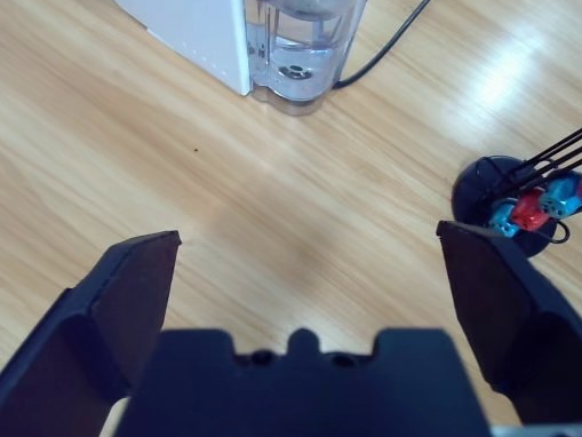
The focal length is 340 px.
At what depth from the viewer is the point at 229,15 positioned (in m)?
0.27

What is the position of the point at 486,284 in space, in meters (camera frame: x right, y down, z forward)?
(0.052, 0.018, 0.088)

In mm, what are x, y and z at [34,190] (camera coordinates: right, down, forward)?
(-233, -25, 318)

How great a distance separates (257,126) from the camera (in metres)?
0.35

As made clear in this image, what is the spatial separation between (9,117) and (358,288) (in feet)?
1.21

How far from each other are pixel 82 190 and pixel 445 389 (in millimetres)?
352

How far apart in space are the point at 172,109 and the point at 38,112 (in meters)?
0.12

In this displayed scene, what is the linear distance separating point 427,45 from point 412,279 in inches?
10.49

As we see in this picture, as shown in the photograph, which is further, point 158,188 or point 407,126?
point 407,126

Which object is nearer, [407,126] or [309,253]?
[309,253]

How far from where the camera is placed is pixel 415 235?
1.093ft

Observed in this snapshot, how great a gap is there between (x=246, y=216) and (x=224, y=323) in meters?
0.10

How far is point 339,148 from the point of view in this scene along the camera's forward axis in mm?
353

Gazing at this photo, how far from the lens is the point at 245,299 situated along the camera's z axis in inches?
11.98

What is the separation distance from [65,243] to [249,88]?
0.22 meters

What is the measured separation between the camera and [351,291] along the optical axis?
31.3 centimetres

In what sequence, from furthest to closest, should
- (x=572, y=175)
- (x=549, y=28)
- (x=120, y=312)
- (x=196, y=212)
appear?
(x=549, y=28) → (x=196, y=212) → (x=572, y=175) → (x=120, y=312)

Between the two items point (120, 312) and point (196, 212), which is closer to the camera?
point (120, 312)

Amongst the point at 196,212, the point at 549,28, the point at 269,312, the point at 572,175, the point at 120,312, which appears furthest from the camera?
the point at 549,28

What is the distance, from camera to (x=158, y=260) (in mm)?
104

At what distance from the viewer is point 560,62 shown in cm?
40.4

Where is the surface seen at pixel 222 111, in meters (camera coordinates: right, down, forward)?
(-0.068, -0.106, 0.354)

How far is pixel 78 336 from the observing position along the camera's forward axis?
70 mm
